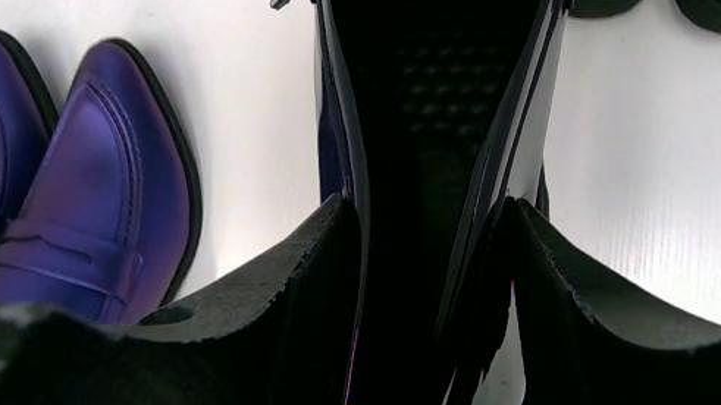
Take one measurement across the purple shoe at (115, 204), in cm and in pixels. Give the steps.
True span: about 10.9 cm
Endpoints: (41, 168), (196, 244)
Apparent span = sqrt((196 - 41)^2 + (244 - 168)^2) = 173 px
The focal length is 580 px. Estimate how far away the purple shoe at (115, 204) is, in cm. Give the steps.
Distance from the camera = focal length * true span / apparent span = 580 * 10.9 / 173 = 36.5 cm
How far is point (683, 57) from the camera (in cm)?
38.6
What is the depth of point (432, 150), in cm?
12.6
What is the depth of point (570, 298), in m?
0.081
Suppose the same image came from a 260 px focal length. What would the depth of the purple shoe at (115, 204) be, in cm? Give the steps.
Distance from the camera = focal length * true span / apparent span = 260 * 10.9 / 173 = 16.4 cm
